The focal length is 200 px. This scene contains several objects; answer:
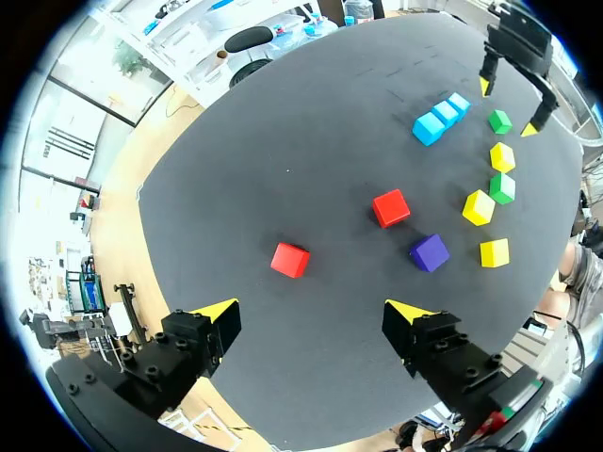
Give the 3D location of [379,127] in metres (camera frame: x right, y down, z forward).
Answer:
(0.094, -0.141, 0.235)

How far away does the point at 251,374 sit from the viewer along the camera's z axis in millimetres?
231

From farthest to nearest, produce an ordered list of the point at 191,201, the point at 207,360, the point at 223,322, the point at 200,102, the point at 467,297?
1. the point at 200,102
2. the point at 191,201
3. the point at 467,297
4. the point at 223,322
5. the point at 207,360

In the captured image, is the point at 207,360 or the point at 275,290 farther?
the point at 275,290

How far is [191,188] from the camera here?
0.973ft

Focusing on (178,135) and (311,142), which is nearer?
(311,142)

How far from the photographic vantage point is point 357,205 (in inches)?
9.02

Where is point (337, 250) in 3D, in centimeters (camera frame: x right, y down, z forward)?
(3.1, 2.4, 22.8)

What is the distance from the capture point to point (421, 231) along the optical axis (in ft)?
0.68

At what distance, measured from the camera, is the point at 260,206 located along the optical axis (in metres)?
0.26

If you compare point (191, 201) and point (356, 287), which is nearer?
point (356, 287)

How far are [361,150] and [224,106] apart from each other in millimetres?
284

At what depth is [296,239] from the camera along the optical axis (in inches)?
9.49

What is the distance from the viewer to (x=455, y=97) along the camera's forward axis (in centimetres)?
18.3

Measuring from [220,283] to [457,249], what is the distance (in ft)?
1.05

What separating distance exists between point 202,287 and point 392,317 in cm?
27.8

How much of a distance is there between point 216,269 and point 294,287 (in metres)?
0.12

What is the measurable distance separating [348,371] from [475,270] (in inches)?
8.13

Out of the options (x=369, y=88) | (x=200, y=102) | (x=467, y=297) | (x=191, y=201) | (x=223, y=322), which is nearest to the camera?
(x=223, y=322)

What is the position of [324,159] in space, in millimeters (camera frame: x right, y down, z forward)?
(18, -92, 246)

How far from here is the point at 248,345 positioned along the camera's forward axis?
9.37 inches

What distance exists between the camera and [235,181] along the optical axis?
0.28 m

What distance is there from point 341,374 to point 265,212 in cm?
23.7
